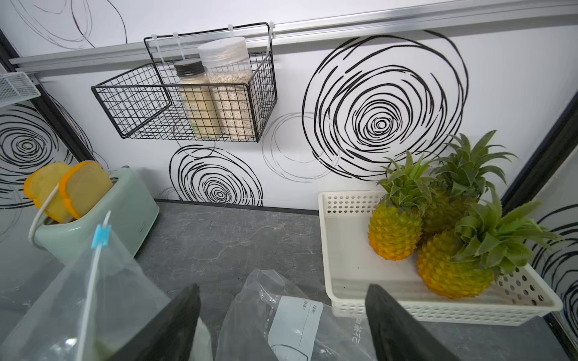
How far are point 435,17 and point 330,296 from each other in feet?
1.444

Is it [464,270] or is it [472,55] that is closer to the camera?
[464,270]

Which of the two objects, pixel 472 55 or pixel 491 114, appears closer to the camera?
pixel 472 55

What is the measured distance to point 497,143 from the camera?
414mm

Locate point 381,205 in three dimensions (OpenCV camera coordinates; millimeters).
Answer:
(208, 52, 425)

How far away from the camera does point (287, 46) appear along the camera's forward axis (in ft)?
1.277

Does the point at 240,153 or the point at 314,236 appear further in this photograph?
the point at 240,153

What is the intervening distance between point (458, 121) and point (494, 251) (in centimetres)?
25.8

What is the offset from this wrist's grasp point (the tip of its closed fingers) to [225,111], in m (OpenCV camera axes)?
(-0.085, -0.144, 0.203)

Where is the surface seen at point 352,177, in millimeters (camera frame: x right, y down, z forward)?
(183, -4, 536)

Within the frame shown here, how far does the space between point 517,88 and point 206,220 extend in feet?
2.443

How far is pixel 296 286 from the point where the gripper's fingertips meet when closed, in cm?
36.6

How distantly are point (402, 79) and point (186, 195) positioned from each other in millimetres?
687

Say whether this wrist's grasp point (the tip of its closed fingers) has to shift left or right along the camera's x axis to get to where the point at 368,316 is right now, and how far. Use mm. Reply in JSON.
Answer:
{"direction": "right", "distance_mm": 39}

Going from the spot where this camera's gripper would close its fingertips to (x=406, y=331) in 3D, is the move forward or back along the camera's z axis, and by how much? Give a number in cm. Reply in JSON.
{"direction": "back", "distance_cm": 2.9}

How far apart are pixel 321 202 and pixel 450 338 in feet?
1.031

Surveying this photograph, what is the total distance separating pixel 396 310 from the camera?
75 mm

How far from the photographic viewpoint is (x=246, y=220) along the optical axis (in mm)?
592

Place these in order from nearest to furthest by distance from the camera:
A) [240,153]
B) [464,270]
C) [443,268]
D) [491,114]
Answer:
[464,270], [443,268], [491,114], [240,153]

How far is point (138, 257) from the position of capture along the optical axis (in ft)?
1.732

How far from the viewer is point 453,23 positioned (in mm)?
309

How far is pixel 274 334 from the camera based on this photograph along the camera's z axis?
1.071 feet

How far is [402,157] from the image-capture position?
47.6 cm

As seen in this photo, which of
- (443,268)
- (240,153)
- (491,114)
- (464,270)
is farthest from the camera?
(240,153)

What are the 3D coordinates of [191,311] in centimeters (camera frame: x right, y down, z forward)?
(-3.9, 5.3, 8.7)

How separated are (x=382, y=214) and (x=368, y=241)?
106mm

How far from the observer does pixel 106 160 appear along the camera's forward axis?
68.1 cm
